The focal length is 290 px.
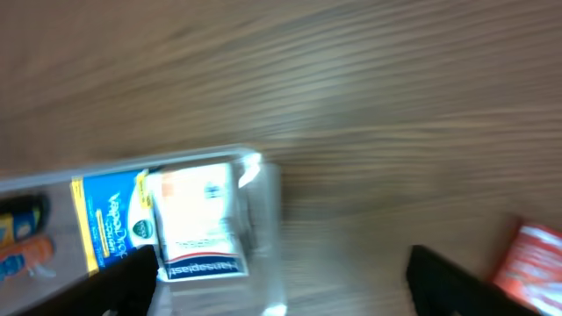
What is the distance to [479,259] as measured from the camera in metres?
0.28

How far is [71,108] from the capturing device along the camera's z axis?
31.2 centimetres

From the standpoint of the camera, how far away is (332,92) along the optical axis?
284 millimetres

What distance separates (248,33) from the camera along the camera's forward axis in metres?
0.29

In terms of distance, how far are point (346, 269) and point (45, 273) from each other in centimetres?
34.9

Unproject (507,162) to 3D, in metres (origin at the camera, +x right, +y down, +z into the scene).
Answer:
(0.222, 0.006, 0.273)

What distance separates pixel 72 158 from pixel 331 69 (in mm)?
299

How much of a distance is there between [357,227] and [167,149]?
217 millimetres

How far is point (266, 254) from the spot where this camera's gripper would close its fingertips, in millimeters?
221

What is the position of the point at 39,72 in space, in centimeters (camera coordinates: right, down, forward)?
(-26.4, -9.4, 31.3)

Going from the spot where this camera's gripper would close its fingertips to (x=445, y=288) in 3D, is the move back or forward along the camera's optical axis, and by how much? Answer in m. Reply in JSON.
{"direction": "back", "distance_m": 0.023}

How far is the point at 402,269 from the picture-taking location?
0.29 metres

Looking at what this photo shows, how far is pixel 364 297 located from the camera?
29.8 cm

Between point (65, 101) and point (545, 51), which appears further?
point (65, 101)

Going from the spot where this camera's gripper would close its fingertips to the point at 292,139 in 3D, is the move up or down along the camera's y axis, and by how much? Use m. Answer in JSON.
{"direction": "up", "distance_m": 0.053}

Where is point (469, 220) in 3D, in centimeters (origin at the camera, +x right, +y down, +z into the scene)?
(19.0, 6.4, 28.1)

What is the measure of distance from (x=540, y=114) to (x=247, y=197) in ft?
0.96

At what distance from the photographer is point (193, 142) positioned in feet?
0.99

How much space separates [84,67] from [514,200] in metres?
0.46

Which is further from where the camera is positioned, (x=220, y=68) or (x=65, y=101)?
(x=65, y=101)

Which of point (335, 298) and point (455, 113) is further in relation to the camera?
point (335, 298)

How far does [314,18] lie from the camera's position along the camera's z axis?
0.28 m

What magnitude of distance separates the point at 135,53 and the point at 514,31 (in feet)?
1.22

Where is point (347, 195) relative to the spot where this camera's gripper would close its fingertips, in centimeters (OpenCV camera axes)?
(7.1, 0.4, 19.6)

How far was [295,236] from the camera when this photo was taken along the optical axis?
30.0 centimetres
